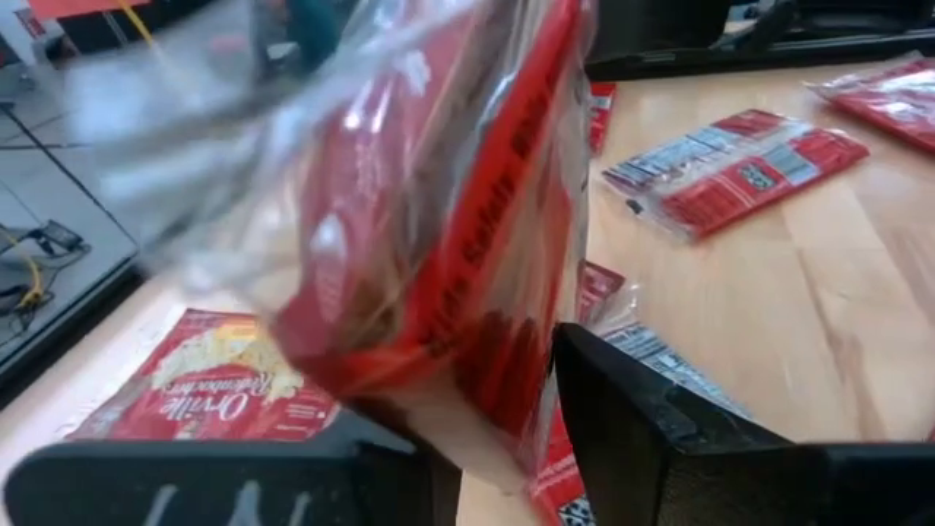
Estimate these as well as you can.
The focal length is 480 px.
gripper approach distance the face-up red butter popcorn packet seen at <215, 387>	13 cm.
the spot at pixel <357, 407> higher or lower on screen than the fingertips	Lower.
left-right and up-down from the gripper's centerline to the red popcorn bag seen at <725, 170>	18 cm to the right and 0 cm up.
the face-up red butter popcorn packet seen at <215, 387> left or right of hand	Left.
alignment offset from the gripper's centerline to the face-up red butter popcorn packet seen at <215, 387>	16 cm to the left and 10 cm down.
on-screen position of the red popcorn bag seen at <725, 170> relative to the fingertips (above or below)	Above.
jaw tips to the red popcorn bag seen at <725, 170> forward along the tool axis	26 cm.
